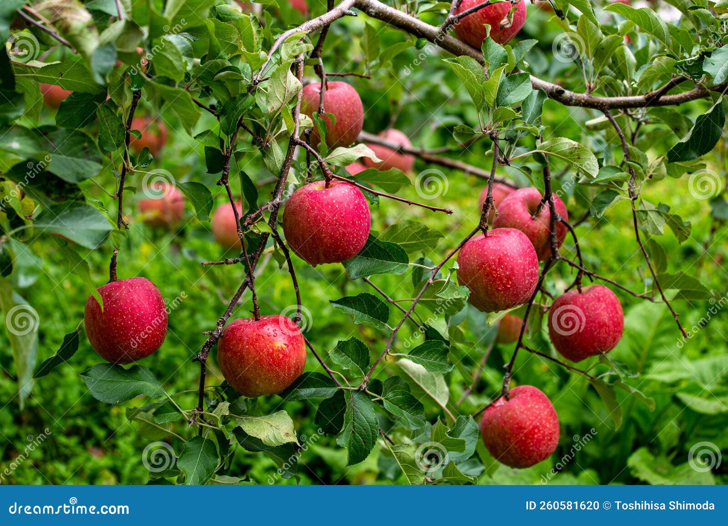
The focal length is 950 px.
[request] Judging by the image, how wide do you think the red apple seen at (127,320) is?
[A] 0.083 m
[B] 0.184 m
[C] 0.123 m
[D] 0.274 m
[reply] [A] 0.083 m
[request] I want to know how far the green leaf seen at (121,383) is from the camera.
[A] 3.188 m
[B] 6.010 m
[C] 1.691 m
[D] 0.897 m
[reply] [D] 0.897 m
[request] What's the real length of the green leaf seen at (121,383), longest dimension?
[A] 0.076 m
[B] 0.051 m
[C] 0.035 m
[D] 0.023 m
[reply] [A] 0.076 m
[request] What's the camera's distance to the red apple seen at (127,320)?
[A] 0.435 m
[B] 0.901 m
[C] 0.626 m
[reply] [B] 0.901 m
